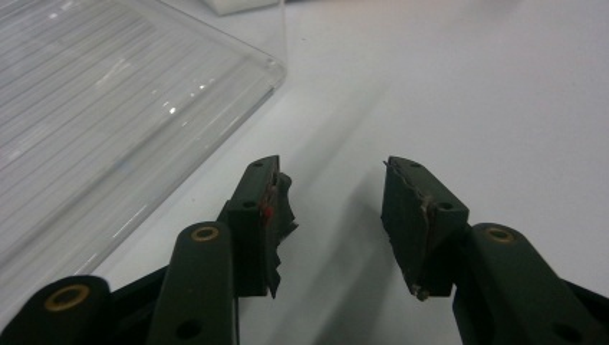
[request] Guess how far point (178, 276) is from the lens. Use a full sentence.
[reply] Point (178, 276) sits 0.057 m from the camera.
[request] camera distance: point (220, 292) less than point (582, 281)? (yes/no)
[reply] yes
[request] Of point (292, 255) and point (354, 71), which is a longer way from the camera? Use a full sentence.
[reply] Of the two, point (292, 255) and point (354, 71), the farther is point (354, 71).
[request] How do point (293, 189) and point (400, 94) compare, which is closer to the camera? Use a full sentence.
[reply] Out of point (293, 189) and point (400, 94), closest to the camera is point (293, 189).
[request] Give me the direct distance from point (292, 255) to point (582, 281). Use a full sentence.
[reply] The distance from point (292, 255) to point (582, 281) is 0.095 m.
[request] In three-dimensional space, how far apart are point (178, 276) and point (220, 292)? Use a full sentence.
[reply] The Euclidean distance from point (178, 276) to point (220, 292) measures 0.009 m.
